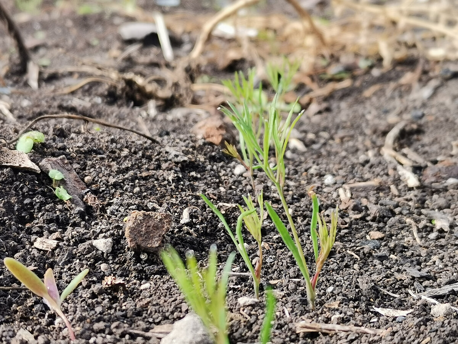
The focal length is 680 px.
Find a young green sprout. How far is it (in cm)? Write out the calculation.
Location: (239, 237)
Opposite edges: (202, 194), (258, 297)
Span in the image = sqrt((258 - 202)^2 + (297 - 194)^2) = 117 px
Actual span: about 4.1 cm
Depth = focal length * actual span / span in the image = 680 * 4.1 / 117 = 23.8 cm
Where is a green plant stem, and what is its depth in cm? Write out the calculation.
Location: (298, 245)
Opposite edges: (277, 181), (313, 308)
Span in the image = sqrt((313 - 277)^2 + (308 - 181)^2) = 132 px
Actual span: about 4.6 cm
Depth = focal length * actual span / span in the image = 680 * 4.6 / 132 = 23.7 cm
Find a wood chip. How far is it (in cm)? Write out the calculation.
Location: (392, 312)
Opposite edges: (373, 310), (413, 311)
Span in the image = sqrt((413 - 373)^2 + (311 - 310)^2) = 40 px
Actual span: about 1.4 cm
Depth = focal length * actual span / span in the image = 680 * 1.4 / 40 = 23.8 cm
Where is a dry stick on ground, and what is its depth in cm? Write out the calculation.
Location: (82, 119)
Opposite edges: (7, 142), (157, 140)
Span in the image = sqrt((157 - 7)^2 + (142 - 140)^2) = 150 px
Actual span: about 6.7 cm
Depth = focal length * actual span / span in the image = 680 * 6.7 / 150 = 30.4 cm
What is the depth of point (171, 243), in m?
0.265
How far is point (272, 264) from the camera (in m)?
0.264
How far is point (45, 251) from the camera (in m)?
0.255
